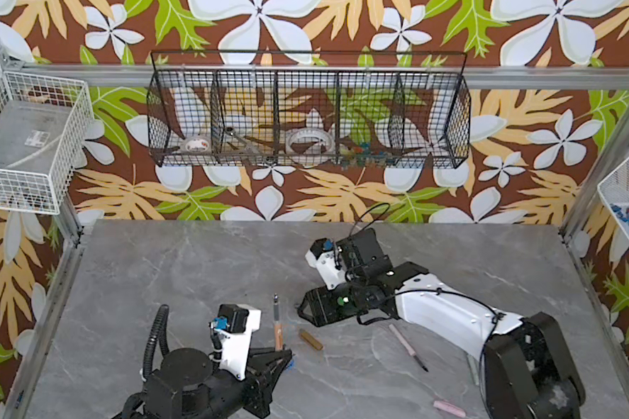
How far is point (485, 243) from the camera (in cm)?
123.2
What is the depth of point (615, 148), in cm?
106.6
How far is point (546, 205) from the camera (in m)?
1.219
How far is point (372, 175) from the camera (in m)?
1.158
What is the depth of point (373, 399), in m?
0.960
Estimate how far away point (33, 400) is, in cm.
96.5
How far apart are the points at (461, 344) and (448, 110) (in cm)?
53.0
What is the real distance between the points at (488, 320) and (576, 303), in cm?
61.2
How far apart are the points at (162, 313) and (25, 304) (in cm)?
65.4
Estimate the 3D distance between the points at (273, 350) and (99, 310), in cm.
51.9
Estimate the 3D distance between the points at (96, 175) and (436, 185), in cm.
75.9
